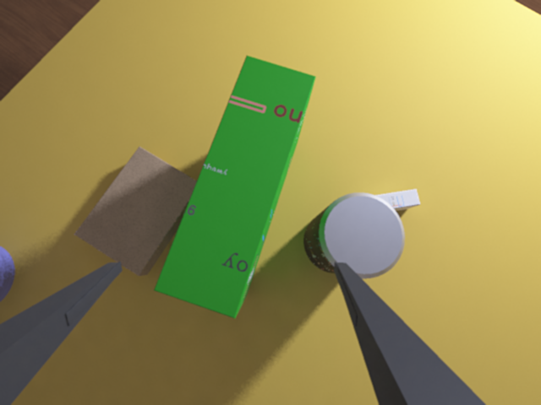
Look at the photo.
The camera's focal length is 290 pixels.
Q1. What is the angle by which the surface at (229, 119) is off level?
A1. about 0 degrees

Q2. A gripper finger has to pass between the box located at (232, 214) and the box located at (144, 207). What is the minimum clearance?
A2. about 3.0 cm

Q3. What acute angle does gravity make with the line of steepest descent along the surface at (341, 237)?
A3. about 90 degrees

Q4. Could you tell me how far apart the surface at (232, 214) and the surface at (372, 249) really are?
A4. about 12.0 cm

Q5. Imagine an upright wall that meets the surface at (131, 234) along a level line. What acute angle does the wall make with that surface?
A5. about 90 degrees

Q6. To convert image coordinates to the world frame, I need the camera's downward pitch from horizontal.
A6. about 79 degrees

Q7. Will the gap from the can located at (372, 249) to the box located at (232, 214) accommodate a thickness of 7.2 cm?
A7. nope

